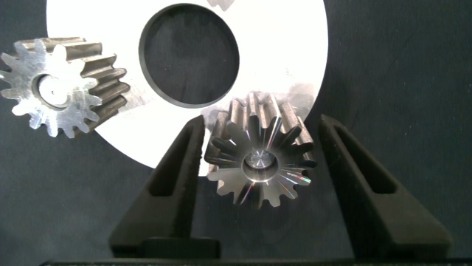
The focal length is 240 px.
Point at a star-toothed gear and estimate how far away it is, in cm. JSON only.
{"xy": [68, 89], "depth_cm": 9.9}
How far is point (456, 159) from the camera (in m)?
0.151
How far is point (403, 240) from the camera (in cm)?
6.2
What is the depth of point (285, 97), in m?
0.129
